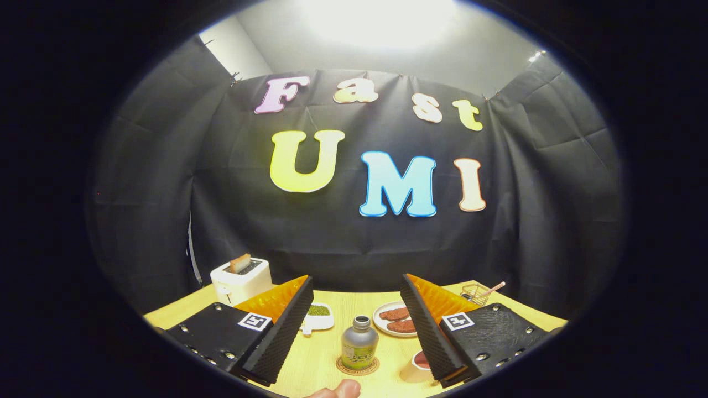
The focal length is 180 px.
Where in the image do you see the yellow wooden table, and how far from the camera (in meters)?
(343,315), 0.410 meters

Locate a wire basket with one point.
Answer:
(477, 293)

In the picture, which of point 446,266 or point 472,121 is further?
point 472,121

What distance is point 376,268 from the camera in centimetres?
65.7

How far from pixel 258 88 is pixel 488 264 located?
1.660 metres

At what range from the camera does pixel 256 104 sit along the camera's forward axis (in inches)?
26.86

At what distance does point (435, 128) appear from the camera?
2.484 ft

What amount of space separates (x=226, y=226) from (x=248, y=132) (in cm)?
49.4

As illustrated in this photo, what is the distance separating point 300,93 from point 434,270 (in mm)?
1152

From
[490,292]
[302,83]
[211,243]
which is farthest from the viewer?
[302,83]

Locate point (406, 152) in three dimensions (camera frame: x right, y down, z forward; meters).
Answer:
(0.201, -0.257, 0.717)

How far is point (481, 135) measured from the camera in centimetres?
79.0

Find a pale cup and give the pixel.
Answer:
[416, 366]

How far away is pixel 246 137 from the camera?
0.658m

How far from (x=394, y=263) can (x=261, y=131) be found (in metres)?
0.865

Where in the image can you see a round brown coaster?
(357, 372)

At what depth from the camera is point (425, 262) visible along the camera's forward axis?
67.9 cm

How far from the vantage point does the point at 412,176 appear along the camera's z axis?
0.704 meters

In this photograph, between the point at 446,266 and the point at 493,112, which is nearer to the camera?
the point at 446,266

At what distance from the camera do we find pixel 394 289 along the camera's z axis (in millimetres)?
657

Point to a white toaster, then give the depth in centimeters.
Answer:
(241, 279), 34.4 centimeters

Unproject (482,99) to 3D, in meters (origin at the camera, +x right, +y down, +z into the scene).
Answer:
(0.886, -0.880, 0.842)
